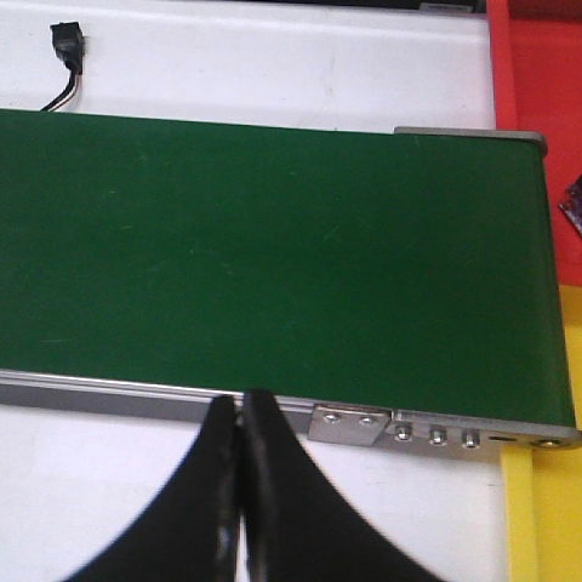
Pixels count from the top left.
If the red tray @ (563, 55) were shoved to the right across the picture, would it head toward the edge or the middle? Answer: The edge
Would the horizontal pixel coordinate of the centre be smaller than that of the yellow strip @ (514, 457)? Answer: Yes
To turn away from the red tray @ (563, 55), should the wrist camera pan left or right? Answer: Left
